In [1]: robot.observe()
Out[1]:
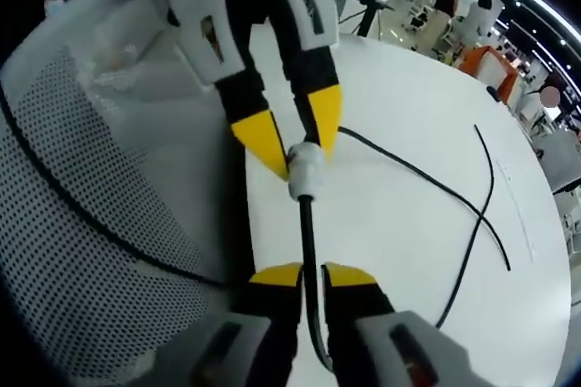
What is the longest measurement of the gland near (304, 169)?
1.2in.
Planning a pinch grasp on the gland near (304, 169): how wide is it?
0.7in.
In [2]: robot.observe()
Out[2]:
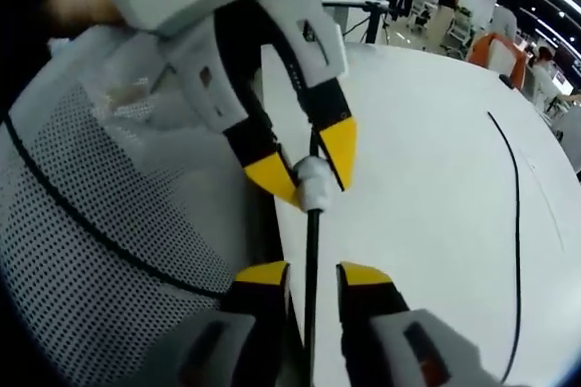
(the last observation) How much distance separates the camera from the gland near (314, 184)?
4.7in.
